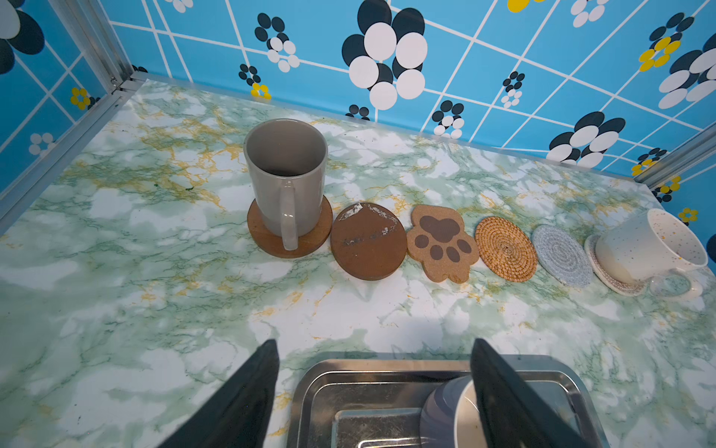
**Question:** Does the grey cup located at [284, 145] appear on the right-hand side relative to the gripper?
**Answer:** no

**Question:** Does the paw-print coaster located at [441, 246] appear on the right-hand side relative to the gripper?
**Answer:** yes

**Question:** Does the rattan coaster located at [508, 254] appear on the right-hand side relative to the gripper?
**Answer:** yes

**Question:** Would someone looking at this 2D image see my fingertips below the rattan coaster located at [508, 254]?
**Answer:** yes

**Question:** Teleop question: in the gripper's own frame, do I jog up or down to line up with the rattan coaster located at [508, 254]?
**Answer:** down

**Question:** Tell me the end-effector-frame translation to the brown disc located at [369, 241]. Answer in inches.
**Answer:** left by 0.1 inches, down by 4.2 inches and forward by 9.0 inches

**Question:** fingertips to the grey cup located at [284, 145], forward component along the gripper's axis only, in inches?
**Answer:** 8.9 inches

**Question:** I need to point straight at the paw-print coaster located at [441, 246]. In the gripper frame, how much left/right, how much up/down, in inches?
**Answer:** right by 4.2 inches and down by 5.1 inches

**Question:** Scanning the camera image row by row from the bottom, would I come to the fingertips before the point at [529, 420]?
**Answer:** no

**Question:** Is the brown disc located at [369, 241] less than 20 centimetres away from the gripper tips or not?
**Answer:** no

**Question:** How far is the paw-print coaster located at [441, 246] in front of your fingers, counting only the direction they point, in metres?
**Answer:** 0.250 metres

